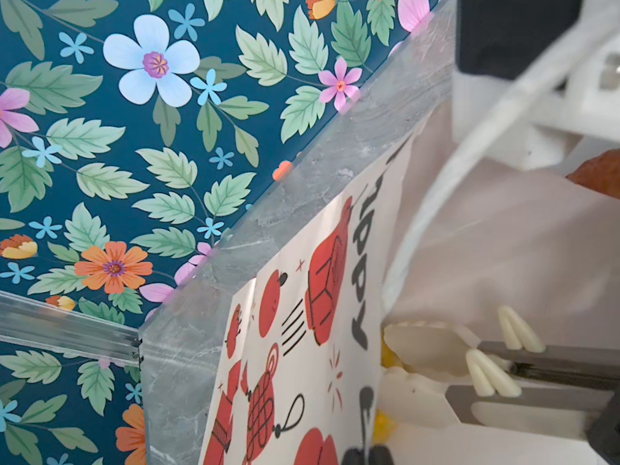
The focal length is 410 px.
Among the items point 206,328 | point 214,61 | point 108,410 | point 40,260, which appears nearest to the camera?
point 214,61

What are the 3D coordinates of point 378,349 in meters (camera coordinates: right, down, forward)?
(0.016, 0.026, 0.094)

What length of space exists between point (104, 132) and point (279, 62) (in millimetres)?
202

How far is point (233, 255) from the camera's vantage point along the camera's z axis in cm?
54.2

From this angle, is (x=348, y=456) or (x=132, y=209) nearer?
(x=348, y=456)

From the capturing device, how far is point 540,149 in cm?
9.0

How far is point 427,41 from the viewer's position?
0.457m

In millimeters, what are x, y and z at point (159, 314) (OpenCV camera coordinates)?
(-206, 109, 617)

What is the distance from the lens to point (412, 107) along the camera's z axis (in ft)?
1.417

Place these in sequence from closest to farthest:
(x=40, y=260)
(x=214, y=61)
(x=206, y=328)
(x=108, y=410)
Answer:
(x=214, y=61)
(x=206, y=328)
(x=40, y=260)
(x=108, y=410)

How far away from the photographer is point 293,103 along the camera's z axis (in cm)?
52.3

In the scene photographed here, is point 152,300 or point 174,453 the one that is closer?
point 174,453

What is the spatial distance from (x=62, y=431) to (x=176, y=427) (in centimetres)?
15.4

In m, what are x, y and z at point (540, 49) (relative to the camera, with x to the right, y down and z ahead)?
(0.047, -0.035, 0.078)

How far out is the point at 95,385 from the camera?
0.611 m

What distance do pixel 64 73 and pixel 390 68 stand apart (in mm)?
336

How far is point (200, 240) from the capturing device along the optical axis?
60.4 cm

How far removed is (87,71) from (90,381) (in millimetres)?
385

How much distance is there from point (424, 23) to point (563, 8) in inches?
18.40

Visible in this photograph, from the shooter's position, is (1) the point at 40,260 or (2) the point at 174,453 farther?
(1) the point at 40,260

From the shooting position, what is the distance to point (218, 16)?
448 millimetres

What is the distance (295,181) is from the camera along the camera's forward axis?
0.520 meters
